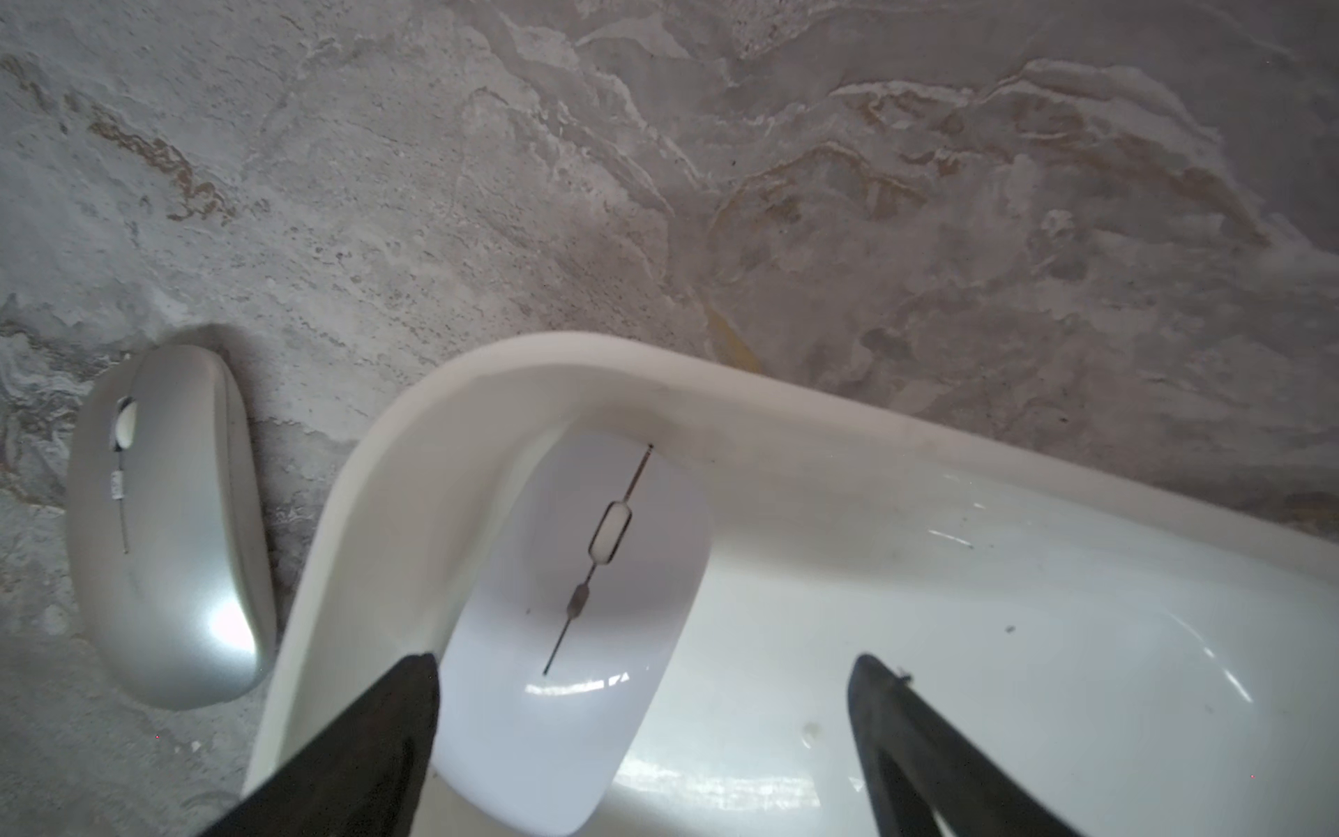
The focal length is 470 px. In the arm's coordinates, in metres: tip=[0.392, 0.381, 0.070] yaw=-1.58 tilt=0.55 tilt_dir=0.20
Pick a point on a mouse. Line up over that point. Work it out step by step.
Mouse: at (579, 615)
Going straight down, the gripper lands at: (658, 628)
Error right in the image ≈ -0.021 m
Error up in the image ≈ 0.003 m
Image right, in the arm's axes = (cos(yaw), sin(yaw)) = (cos(-1.58), sin(-1.58)) = (-0.009, -1.000)
Image up, in the arm's axes = (-sin(yaw), cos(yaw)) = (1.000, -0.009)
Move = error right * image right + error up * image up = -0.021 * (-0.009, -1.000) + 0.003 * (1.000, -0.009) = (0.003, 0.021) m
Goal = tip + move = (0.392, 0.381) + (0.003, 0.021) = (0.395, 0.402) m
Length of the move = sqrt(0.003^2 + 0.021^2) = 0.021 m
Lined up already (within 0.02 m)? 0.021 >= 0.02, so no
